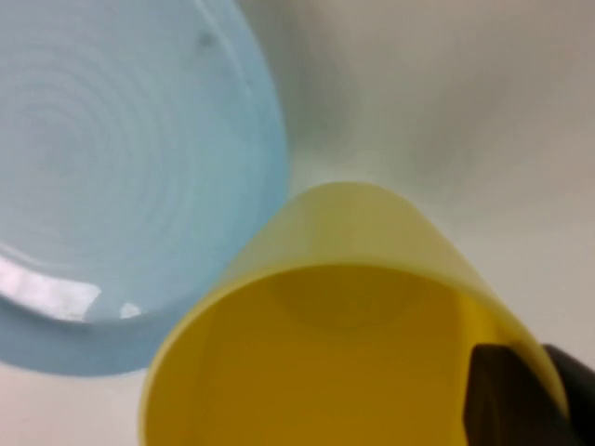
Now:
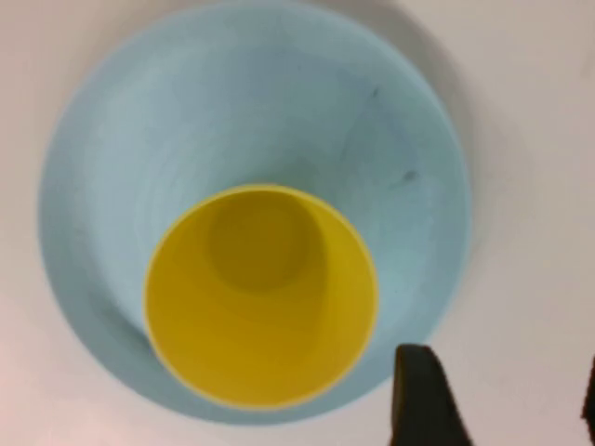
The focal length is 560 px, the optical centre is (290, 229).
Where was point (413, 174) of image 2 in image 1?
[219, 56]
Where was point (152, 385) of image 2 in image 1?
[21, 349]
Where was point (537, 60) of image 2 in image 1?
out of view
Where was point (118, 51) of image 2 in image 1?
out of view
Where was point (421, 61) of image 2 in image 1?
out of view
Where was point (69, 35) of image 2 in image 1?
out of view
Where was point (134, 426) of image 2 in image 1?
[31, 391]
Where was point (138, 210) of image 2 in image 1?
out of view
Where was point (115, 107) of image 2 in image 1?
out of view
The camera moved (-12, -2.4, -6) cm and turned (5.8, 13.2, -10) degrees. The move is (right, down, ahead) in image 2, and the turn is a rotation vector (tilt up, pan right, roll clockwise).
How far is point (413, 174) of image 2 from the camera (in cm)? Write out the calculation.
Same point in image 1: (219, 56)
Lens distortion: small
Without the rotation = (219, 56) rotated by (-5.8, -13.2, 10) degrees = (114, 88)
Disparity in x = 114 - 413 = -299 px
Pixels from centre = 114 - 290 = -176 px
Depth = (focal length * move right - pixels from centre * move ahead) / disparity = (560 * (-12) - (-176) * (-6)) / (-299) = (-6720 - 1056) / (-299) = -7776 / (-299) = 26.0 cm
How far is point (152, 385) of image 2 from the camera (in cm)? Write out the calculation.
Same point in image 1: (21, 349)
Lens distortion: small
Without the rotation = (21, 349) rotated by (-5.8, -13.2, 10) degrees = (-198, 364)
Disparity in x = -198 - 152 = -350 px
Pixels from centre = -198 - 290 = -488 px
Depth = (focal length * move right - pixels from centre * move ahead) / disparity = (560 * (-12) - (-488) * (-6)) / (-350) = (-6720 - 2928) / (-350) = -9648 / (-350) = 27.6 cm
